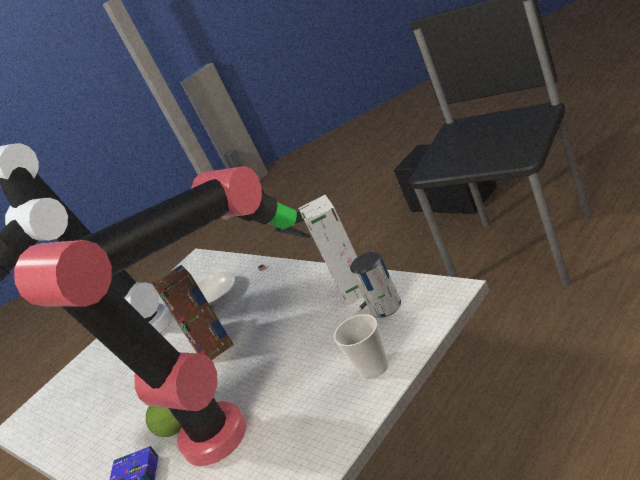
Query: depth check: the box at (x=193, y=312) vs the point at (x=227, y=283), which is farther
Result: The point at (x=227, y=283).
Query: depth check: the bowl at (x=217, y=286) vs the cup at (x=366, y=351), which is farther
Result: The bowl.
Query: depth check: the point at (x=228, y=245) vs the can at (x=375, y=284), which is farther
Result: The point at (x=228, y=245).
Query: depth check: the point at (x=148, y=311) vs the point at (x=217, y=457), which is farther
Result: The point at (x=148, y=311).
